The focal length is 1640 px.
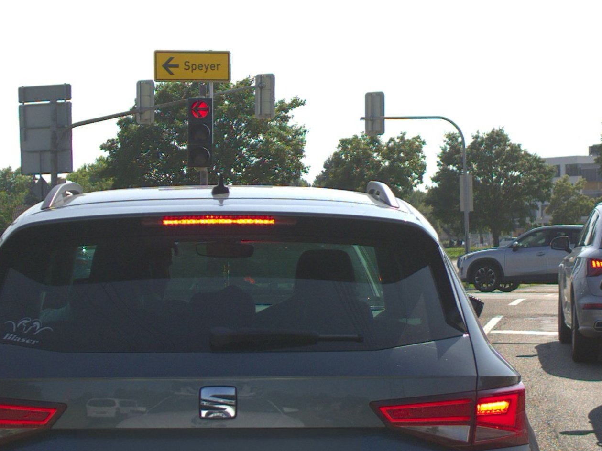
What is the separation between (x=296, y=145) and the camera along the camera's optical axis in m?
67.8

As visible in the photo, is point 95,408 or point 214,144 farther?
point 214,144

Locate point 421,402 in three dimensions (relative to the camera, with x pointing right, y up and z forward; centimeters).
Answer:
(29, -43, 400)

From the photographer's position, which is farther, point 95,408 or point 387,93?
point 387,93

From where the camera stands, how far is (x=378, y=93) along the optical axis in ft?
169

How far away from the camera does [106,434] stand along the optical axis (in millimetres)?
3944

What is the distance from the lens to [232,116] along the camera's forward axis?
67791mm

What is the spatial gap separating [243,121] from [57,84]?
53.2 feet

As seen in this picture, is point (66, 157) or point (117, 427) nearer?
point (117, 427)

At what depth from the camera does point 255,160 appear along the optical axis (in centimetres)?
7007

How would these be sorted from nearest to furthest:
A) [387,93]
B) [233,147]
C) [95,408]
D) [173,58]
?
[95,408] → [173,58] → [387,93] → [233,147]

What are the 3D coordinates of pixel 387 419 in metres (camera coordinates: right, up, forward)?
(0.21, -0.47, 4.00)

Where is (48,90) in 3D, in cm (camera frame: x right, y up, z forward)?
(-815, 433, 5259)

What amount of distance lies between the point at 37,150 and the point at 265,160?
1743 cm

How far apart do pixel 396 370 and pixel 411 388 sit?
0.26 ft

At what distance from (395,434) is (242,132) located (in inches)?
2510

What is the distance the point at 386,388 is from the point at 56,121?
49367 millimetres

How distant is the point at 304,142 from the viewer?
229 feet

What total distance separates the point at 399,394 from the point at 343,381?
0.14m

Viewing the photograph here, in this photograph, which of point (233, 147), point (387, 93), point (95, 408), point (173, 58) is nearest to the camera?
point (95, 408)

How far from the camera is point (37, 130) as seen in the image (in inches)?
2080

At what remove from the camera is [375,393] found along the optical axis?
155 inches

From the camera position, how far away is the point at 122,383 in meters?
3.99
